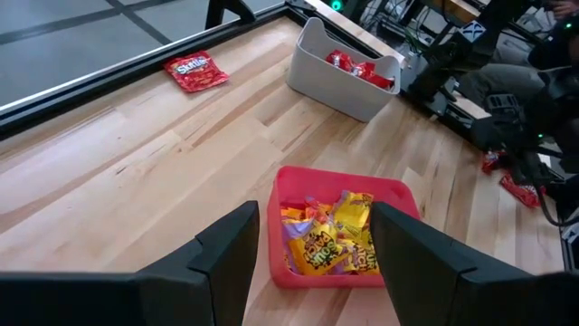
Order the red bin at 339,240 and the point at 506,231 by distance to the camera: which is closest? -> red bin at 339,240
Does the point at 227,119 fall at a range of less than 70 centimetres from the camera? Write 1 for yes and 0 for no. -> 1
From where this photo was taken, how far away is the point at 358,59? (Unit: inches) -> 23.2
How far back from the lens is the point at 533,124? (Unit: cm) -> 46.3
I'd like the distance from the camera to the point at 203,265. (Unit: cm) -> 6.1
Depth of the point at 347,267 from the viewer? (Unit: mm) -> 330
